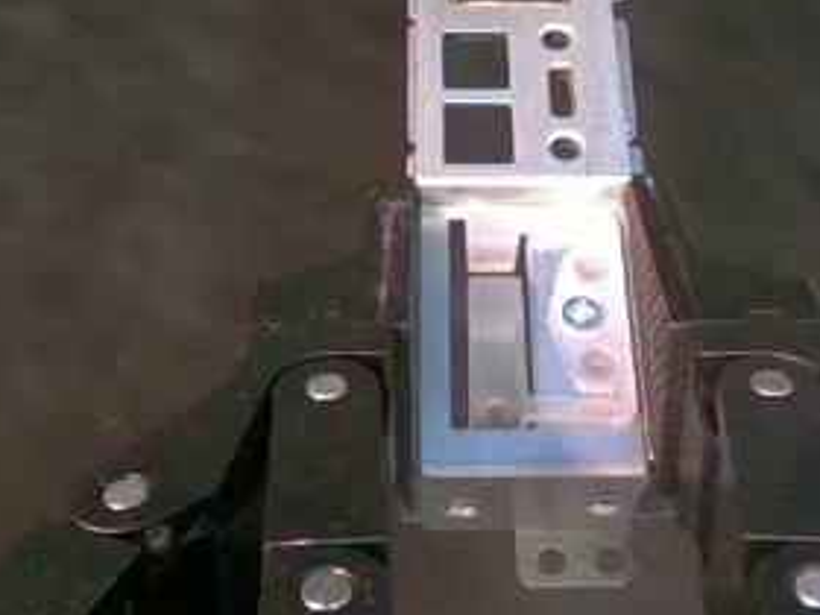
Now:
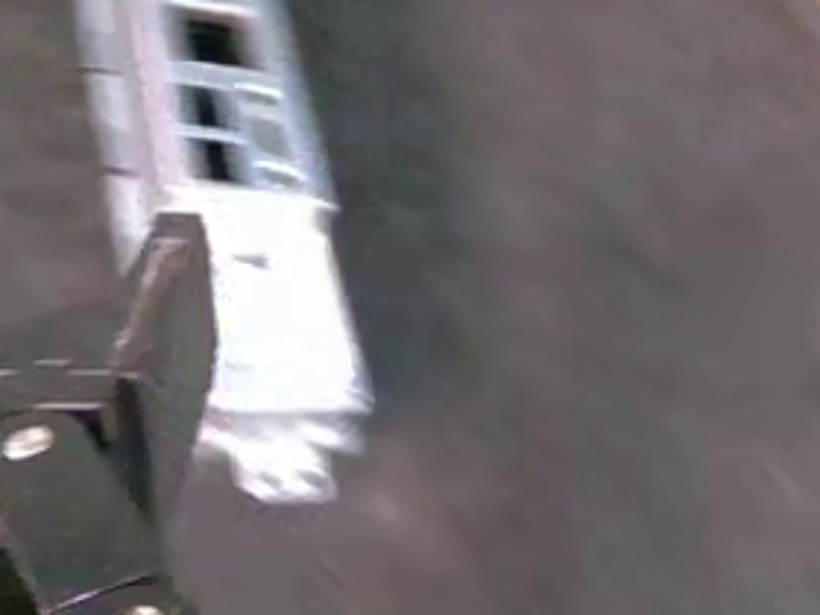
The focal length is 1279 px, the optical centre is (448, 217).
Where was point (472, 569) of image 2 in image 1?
hidden
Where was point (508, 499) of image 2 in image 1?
hidden
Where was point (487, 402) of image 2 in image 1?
hidden
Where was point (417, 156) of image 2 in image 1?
out of view
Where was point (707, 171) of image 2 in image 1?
out of view
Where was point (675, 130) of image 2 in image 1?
out of view
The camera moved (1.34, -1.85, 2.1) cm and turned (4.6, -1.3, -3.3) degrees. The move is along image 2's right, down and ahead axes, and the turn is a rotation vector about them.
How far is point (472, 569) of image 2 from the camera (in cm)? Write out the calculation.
Match in image 1: hidden, so can't triangulate
Estimated depth ≈ 22.9 cm
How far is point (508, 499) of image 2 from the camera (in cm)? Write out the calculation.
Match in image 1: hidden, so can't triangulate
Estimated depth ≈ 24.0 cm
